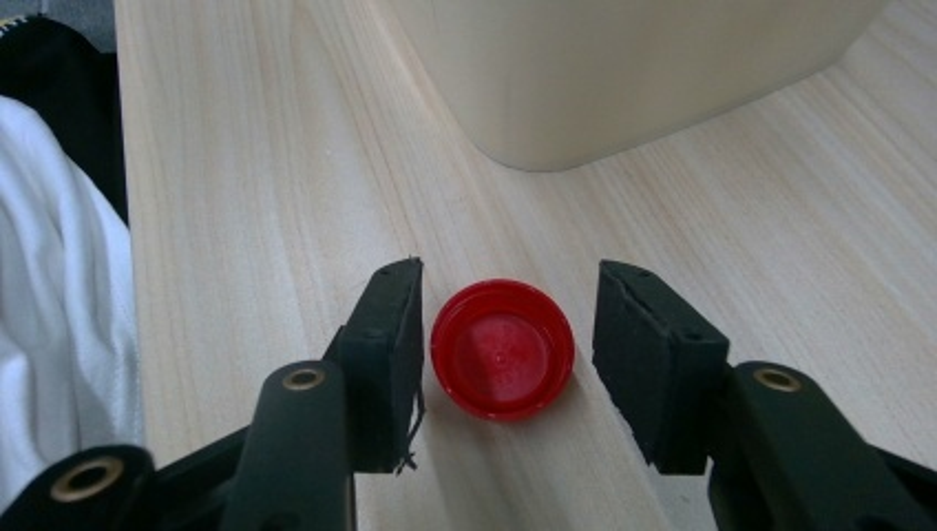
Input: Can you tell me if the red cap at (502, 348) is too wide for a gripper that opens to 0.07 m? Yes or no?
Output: No
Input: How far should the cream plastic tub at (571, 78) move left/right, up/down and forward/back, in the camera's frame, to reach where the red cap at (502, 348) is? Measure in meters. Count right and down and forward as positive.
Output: [-0.015, 0.063, 0.008]
